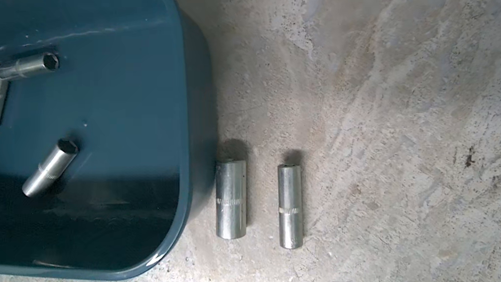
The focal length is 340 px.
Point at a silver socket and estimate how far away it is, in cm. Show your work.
Position in the image: (231, 171)
Endpoints: (231, 161), (231, 238)
Size in the image = 238 - 161 = 77 px
Physical size ≈ 4.5 cm
Distance = focal length * physical size / size in the image = 340 * 4.5 / 77 = 19.9 cm
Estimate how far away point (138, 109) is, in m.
0.242
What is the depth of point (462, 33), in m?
0.193
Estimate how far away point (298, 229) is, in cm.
21.0
